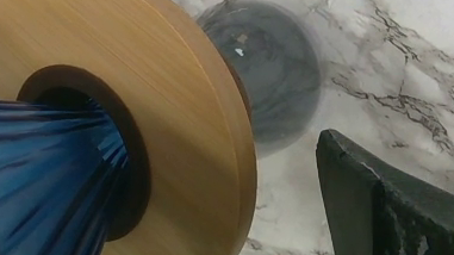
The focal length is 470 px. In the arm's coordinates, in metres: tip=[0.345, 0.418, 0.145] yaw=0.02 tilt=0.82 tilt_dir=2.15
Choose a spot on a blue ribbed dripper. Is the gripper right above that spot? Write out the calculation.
Blue ribbed dripper: at (24, 179)
Going straight down, the gripper lands at: (198, 139)
Gap right in the image ≈ -0.011 m
Gap up in the image ≈ 0.005 m (measured in the arm's xy plane; from this camera angle, the point appears below the landing spot)
Image right, in the arm's axes = (cos(yaw), sin(yaw)) = (cos(0.02), sin(0.02)) = (1.000, 0.020)
Image up, in the arm's axes = (-sin(yaw), cos(yaw)) = (-0.020, 1.000)
Move = gap right · image right + gap up · image up = -0.011 · (1.000, 0.020) + 0.005 · (-0.020, 1.000) = (-0.011, 0.005) m
Target = tip + move = (0.345, 0.418) + (-0.011, 0.005) = (0.334, 0.423) m
Length of the move = √((-0.011)² + 0.005²) = 0.012 m
Lined up (within 0.02 m)? 0.012 < 0.02, so yes
